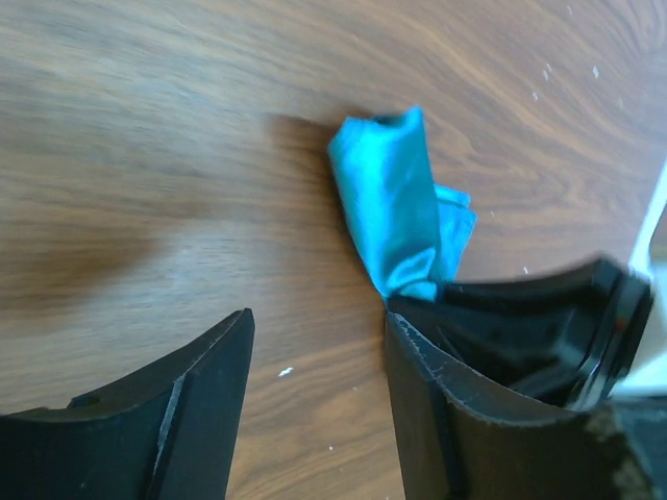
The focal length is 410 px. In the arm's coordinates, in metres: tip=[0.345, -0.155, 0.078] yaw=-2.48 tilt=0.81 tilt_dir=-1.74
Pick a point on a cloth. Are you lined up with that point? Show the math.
Cloth: at (411, 224)
Spot straight below the gripper: (237, 268)
Error right in the image ≈ 0.088 m
Error up in the image ≈ 0.015 m
Image right, in the arm's axes = (cos(yaw), sin(yaw)) = (cos(-2.48), sin(-2.48)) = (-0.789, -0.614)
Image up, in the arm's axes = (-sin(yaw), cos(yaw)) = (0.614, -0.789)
Move = error right × image right + error up × image up = 0.088 × (-0.789, -0.614) + 0.015 × (0.614, -0.789) = (-0.060, -0.066) m
Target = tip + move = (0.345, -0.155) + (-0.060, -0.066) = (0.285, -0.221) m
Distance to move = √((-0.060)² + (-0.066)²) = 0.089 m
Lined up (within 0.02 m)? 0.089 ≥ 0.02, so no
